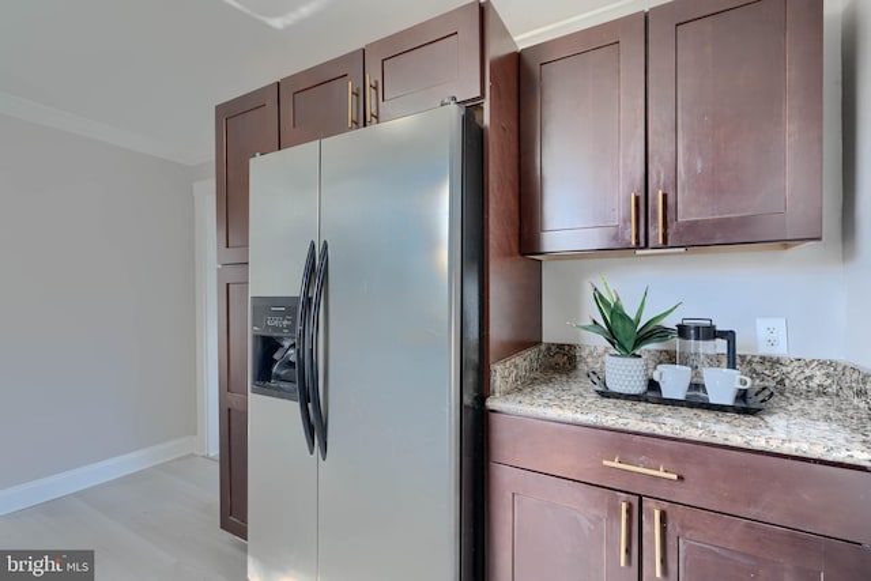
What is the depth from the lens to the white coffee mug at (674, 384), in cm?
122.6
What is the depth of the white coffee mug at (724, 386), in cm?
114.1
